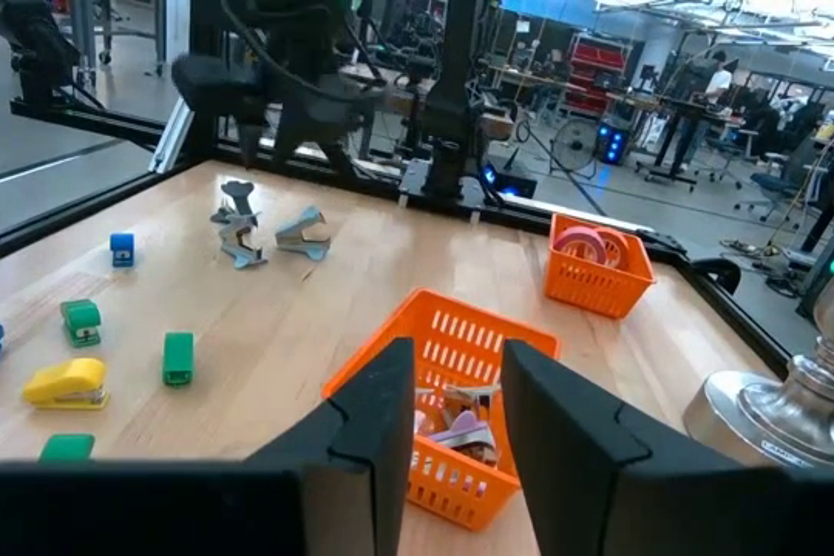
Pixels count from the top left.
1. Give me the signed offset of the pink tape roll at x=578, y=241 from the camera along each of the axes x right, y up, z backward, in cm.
(19.1, 4.2, -58.6)
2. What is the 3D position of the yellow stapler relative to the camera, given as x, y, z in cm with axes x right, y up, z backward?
(-19.2, -6.0, -27.0)
